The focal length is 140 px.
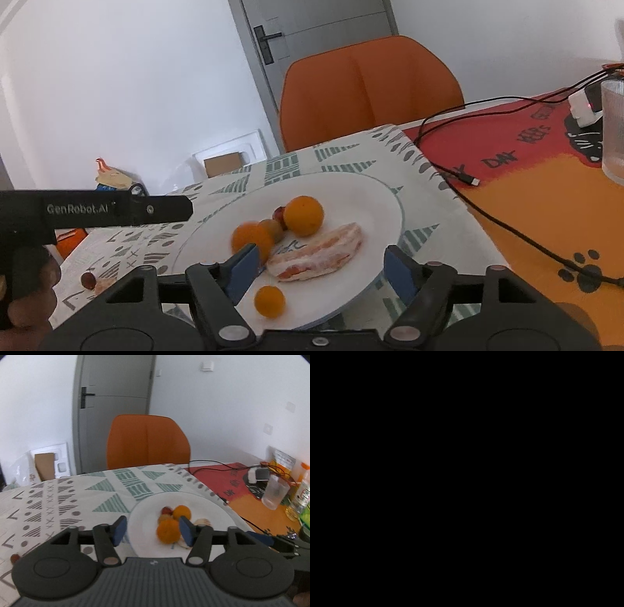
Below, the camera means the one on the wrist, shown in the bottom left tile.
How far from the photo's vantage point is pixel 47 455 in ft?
3.934

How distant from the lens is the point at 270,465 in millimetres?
504

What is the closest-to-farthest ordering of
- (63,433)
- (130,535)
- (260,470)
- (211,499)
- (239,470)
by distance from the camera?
(130,535), (211,499), (260,470), (239,470), (63,433)

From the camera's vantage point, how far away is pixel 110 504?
1.022 ft

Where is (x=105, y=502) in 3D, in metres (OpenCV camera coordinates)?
(-0.109, 0.040, 0.313)

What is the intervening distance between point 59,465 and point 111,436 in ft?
3.731

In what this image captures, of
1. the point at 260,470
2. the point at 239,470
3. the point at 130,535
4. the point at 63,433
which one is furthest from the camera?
the point at 63,433

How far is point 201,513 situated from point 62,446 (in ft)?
5.028

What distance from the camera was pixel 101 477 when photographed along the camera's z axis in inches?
16.01

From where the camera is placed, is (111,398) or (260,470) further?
(111,398)

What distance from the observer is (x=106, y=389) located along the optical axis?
121.8cm

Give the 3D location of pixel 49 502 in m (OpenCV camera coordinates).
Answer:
(-0.252, 0.043, 0.282)

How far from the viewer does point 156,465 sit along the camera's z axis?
1.718 ft

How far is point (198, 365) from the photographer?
0.807m

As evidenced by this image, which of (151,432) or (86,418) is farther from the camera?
(86,418)

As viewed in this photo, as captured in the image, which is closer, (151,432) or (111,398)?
(151,432)

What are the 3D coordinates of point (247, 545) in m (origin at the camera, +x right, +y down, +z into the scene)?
(0.052, 0.034, 0.062)

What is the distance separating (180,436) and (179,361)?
89.0 centimetres

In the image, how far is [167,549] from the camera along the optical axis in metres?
0.229

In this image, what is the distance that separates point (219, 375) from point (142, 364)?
99.8 cm

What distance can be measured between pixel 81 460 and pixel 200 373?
147.1 centimetres

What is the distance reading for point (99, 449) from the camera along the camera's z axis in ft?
5.001

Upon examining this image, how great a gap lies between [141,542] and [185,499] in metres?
0.146
